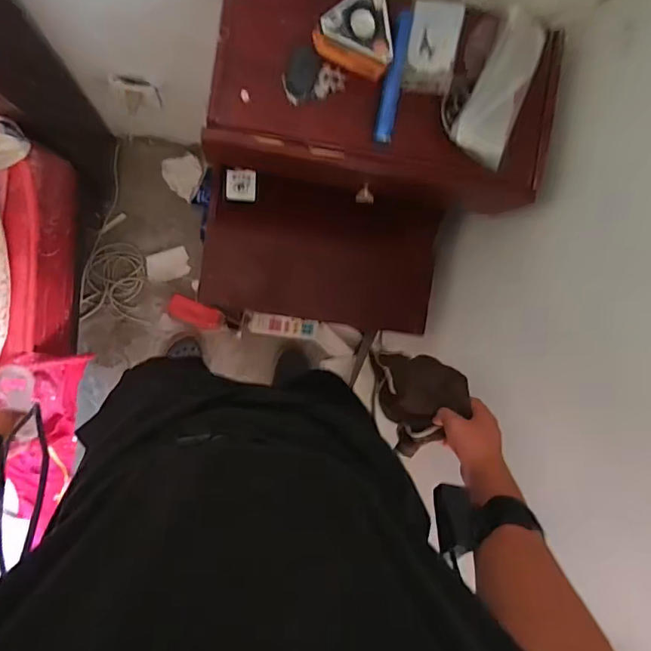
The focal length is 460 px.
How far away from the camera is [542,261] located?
59.2 cm

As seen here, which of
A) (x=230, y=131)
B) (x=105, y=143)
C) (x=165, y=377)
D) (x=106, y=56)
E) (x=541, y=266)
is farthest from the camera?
(x=105, y=143)

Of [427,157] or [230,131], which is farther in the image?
[427,157]

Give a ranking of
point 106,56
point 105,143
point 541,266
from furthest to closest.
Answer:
point 105,143, point 106,56, point 541,266

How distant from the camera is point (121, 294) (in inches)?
44.55

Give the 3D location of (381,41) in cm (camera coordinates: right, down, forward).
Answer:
(6.2, -31.6, 52.5)

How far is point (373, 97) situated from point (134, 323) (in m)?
0.852

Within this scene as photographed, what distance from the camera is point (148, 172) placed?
1136 millimetres

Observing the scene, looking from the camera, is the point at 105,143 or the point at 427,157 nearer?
the point at 427,157

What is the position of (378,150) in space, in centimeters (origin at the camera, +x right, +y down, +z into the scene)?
(6.3, -21.0, 56.5)

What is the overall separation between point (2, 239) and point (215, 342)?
1.765 feet

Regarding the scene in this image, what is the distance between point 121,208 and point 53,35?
43.3 cm

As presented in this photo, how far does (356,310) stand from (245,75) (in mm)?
466

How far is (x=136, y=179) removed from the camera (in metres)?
1.133

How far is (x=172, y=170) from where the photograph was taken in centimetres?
114.3

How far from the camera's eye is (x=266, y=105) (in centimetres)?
53.5

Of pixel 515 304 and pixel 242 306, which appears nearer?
pixel 515 304

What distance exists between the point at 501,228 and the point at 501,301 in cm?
10.6

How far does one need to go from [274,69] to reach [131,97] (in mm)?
475

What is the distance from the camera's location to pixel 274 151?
0.545 meters

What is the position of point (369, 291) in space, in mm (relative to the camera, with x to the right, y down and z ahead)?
(81, -64, 871)

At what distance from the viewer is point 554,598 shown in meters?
0.371

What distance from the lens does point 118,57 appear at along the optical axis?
0.816 metres
